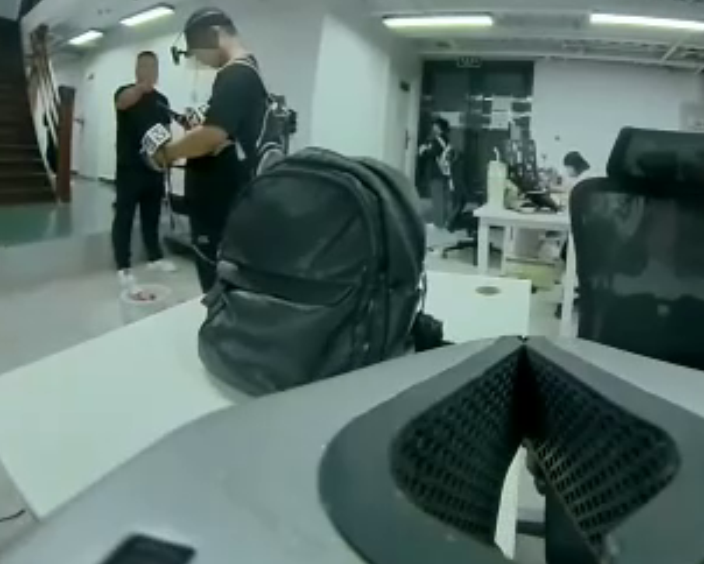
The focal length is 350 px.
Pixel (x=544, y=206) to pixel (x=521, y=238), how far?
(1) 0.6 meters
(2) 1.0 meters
2

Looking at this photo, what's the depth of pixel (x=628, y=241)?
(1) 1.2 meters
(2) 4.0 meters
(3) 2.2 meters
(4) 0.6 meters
4

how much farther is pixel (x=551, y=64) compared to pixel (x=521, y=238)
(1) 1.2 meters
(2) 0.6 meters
2

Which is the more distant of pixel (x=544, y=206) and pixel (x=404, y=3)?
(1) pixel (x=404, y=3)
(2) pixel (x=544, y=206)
1

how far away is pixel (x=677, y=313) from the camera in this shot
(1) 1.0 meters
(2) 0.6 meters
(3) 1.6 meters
2

